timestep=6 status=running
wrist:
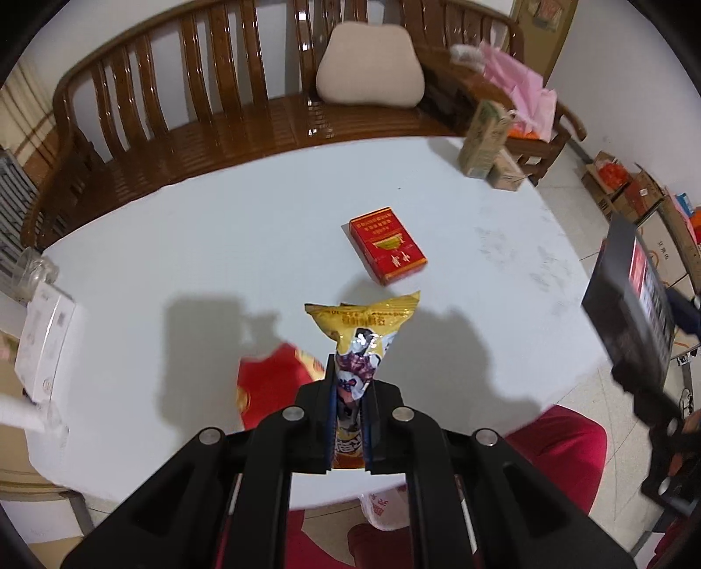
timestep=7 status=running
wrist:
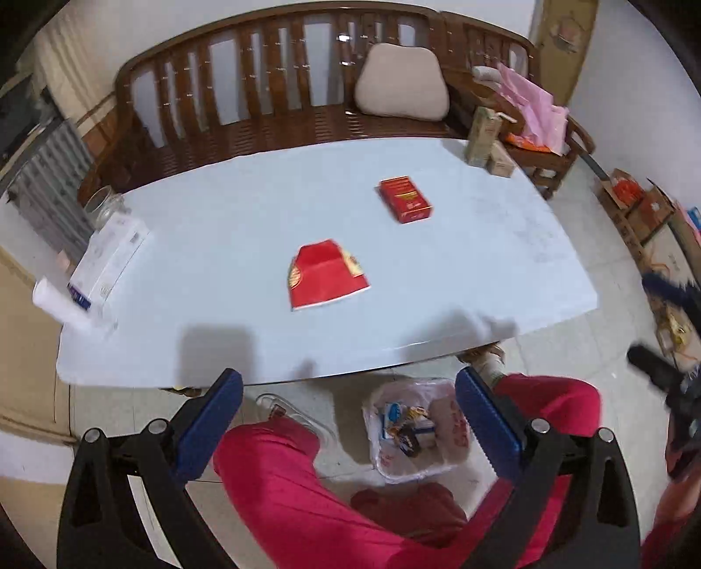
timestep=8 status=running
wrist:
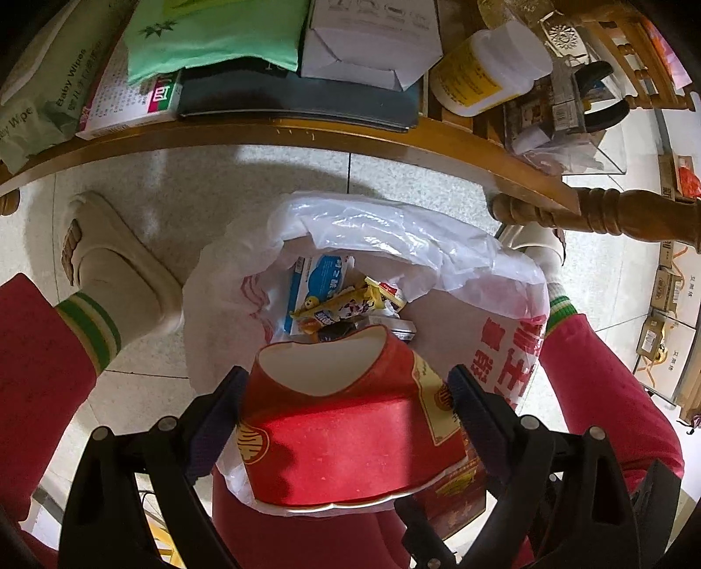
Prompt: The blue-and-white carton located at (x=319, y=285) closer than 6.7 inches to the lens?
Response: No

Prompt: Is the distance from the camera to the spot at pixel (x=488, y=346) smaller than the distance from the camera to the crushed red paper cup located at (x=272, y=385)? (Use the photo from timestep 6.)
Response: No

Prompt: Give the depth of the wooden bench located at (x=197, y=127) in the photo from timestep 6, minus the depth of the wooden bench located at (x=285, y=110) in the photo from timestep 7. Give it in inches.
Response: -8.8

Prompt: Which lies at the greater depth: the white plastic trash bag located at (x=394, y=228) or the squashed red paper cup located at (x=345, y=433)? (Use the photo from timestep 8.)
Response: white plastic trash bag

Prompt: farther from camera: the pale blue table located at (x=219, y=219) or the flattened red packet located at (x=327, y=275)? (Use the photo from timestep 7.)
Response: pale blue table

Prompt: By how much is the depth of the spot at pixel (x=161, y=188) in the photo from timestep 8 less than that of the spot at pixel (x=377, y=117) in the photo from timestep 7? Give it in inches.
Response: 29.6

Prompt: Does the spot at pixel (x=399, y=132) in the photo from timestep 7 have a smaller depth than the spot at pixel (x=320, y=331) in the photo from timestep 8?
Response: No

